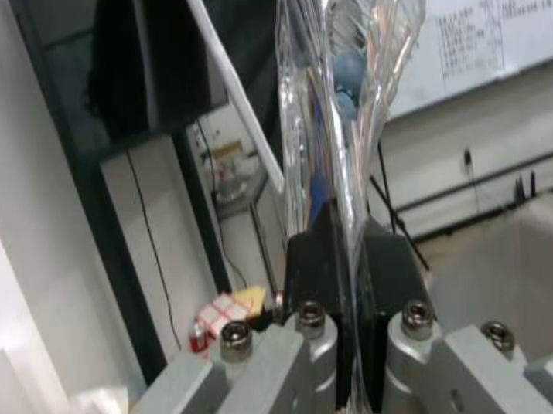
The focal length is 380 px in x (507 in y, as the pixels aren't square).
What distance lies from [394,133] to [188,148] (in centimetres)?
164.7

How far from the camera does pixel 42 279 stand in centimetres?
73.9

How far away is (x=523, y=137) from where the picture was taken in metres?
2.456

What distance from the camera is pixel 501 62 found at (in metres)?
2.140

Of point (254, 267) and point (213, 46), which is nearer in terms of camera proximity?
point (213, 46)

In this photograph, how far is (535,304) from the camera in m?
0.250

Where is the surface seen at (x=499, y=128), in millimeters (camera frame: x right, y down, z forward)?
(1537, -406, 2450)

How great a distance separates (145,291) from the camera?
3.215 ft

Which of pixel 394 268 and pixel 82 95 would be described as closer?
pixel 394 268

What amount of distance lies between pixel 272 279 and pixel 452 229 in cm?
153.5

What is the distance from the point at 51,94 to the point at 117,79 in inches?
5.81

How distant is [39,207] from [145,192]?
0.311m

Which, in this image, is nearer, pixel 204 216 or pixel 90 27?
pixel 90 27

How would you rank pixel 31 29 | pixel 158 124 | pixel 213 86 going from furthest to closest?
pixel 213 86, pixel 158 124, pixel 31 29

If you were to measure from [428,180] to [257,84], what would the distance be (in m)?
1.848

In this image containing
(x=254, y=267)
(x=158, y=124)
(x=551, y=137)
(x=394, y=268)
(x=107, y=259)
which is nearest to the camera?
(x=394, y=268)

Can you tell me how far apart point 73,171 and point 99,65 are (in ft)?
0.569

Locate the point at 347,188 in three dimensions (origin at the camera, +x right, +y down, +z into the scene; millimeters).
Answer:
(24, -4, 122)

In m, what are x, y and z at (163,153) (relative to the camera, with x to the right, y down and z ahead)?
(-0.347, -0.124, 1.202)

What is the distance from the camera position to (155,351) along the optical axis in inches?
34.22

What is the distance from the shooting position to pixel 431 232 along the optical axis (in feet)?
8.627

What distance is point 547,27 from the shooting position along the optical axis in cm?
209.0

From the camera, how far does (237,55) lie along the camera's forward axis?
1079 millimetres
